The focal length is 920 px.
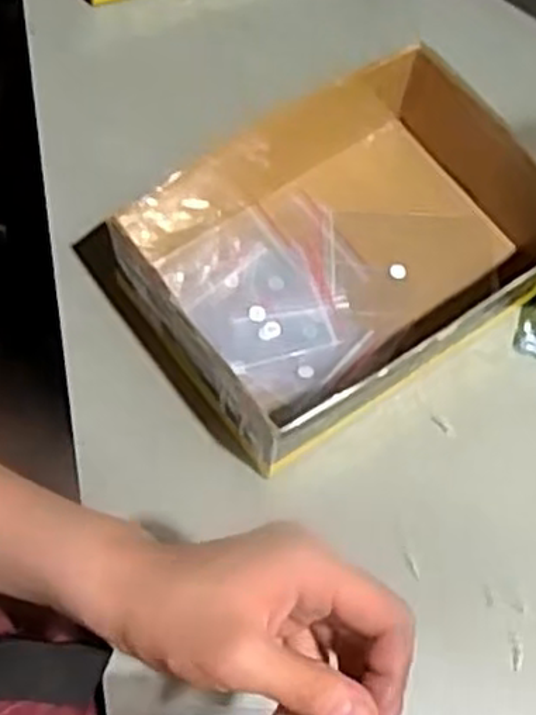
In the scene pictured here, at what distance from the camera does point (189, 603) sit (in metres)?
0.353

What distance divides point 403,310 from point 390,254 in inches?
1.72

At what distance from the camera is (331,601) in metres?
0.362

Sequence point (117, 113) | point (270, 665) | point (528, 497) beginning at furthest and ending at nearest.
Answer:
point (117, 113)
point (528, 497)
point (270, 665)

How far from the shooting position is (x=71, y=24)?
70.5 centimetres

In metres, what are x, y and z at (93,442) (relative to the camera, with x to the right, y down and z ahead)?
(-0.111, 0.054, 0.579)

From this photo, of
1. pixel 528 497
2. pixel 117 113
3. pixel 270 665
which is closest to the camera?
pixel 270 665

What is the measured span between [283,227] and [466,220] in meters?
0.128

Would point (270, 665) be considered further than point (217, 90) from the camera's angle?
No

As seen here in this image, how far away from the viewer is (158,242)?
0.618 metres

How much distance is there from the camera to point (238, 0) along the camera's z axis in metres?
0.729

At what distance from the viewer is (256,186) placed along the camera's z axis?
2.102ft

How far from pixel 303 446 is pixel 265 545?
7.43 inches

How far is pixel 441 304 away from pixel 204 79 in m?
0.250

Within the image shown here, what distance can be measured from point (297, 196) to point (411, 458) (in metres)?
0.198

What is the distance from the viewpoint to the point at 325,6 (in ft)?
2.364

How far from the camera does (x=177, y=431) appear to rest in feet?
1.935

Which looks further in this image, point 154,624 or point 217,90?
point 217,90

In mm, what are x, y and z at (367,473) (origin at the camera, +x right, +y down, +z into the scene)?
(63, 73, 581)

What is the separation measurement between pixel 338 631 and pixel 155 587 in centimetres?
9.1

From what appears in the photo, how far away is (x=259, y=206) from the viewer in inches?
25.22

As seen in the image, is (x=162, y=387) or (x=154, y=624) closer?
(x=154, y=624)

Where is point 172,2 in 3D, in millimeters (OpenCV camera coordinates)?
(-74, -273, 724)
